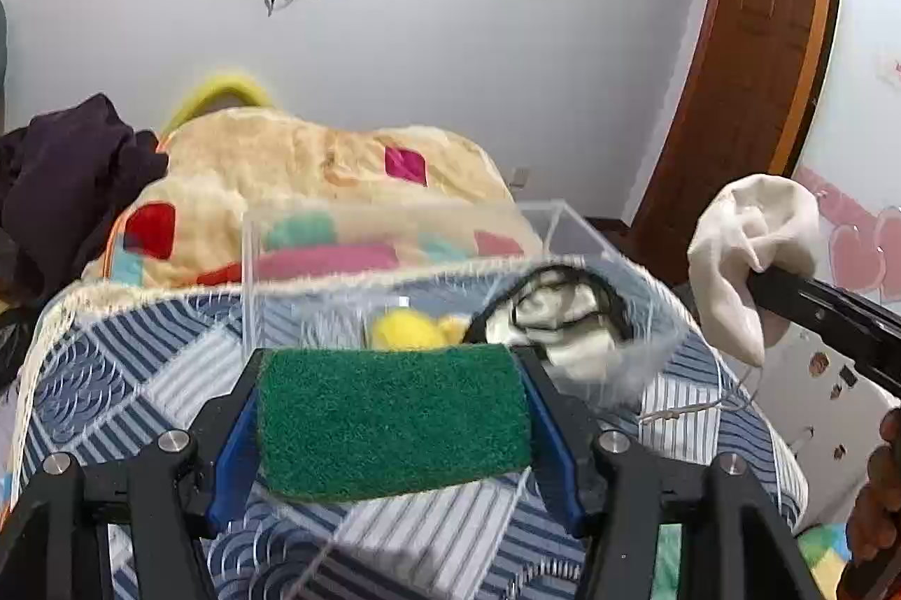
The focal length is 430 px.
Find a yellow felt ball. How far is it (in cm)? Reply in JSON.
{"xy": [401, 331], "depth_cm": 22.8}
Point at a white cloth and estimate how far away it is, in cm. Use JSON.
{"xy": [762, 220], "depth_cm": 12.3}
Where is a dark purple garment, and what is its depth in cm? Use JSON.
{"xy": [59, 179], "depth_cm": 46.2}
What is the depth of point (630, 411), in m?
0.260
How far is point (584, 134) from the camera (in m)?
1.923
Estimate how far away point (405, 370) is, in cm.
9.6
